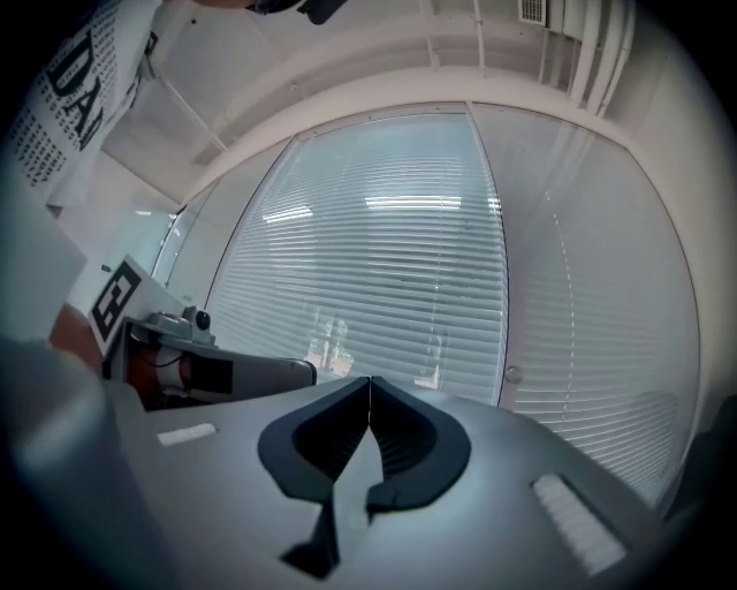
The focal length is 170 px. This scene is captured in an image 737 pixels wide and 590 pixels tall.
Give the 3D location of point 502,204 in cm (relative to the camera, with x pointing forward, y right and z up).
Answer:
(33.9, 32.3, 21.1)

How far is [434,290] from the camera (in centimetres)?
34.5

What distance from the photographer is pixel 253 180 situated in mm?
801

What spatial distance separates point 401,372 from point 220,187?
1.796 m

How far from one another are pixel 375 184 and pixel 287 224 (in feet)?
1.068

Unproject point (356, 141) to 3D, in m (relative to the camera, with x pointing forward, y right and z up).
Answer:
(0.596, -0.058, 0.628)

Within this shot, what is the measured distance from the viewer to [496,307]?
291mm

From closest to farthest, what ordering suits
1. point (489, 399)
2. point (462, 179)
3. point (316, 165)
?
point (489, 399) < point (462, 179) < point (316, 165)

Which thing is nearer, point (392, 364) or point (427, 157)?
point (392, 364)

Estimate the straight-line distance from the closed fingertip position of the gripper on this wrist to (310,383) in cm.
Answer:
4.1

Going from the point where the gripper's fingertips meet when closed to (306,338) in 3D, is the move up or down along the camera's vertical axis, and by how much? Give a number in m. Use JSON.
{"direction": "down", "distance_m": 0.061}

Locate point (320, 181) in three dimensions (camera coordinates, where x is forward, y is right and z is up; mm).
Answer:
(571, -183, 406)

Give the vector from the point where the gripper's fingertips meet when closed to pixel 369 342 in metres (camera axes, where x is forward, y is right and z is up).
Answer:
(0.248, 0.005, -0.055)

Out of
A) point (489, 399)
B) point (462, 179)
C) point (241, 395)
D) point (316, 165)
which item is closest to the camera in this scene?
point (241, 395)

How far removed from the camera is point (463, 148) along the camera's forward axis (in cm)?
42.7

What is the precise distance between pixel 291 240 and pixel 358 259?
0.840 feet

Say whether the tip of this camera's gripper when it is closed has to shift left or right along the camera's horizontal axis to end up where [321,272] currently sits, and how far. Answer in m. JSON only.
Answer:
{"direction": "left", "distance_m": 0.119}

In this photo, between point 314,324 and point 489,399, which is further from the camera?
point 314,324

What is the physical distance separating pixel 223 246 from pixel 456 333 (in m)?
0.993

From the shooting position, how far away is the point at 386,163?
500 mm

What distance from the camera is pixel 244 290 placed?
527mm

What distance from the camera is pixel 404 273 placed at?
37.6 centimetres

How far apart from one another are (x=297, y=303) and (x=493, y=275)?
0.464 metres

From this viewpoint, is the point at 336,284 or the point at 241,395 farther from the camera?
the point at 336,284

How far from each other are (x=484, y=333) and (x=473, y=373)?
3.05 inches

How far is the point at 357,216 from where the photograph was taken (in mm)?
464

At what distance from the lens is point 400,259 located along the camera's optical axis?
388 mm
